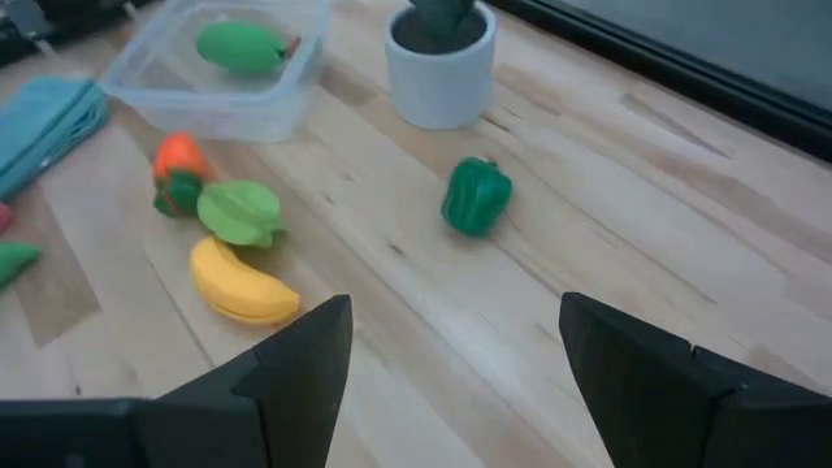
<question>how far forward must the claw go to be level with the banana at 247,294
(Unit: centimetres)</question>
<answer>Close to 15.0 cm.</answer>
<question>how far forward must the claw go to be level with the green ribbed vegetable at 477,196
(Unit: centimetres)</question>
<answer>Close to 19.1 cm.</answer>
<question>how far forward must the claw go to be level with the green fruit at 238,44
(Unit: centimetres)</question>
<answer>Close to 36.1 cm.</answer>
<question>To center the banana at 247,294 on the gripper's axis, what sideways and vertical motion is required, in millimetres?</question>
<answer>The in-plane displacement from the gripper axis to the banana at 247,294 amounts to 123 mm to the left and 77 mm down.</answer>
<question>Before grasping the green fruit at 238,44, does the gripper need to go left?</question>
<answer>Yes.</answer>
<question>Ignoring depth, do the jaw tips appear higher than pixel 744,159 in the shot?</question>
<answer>No.</answer>
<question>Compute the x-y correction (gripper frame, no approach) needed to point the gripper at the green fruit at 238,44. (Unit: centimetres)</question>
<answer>The in-plane displacement from the gripper axis to the green fruit at 238,44 amounts to 19.0 cm to the left and 8.7 cm up.</answer>
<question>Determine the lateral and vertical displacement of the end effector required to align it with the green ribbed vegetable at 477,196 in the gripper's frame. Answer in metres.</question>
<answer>Move 0.030 m to the right and 0.023 m down.</answer>
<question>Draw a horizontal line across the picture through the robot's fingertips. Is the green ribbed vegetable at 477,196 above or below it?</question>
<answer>In the picture, the green ribbed vegetable at 477,196 is above the robot's fingertips.</answer>
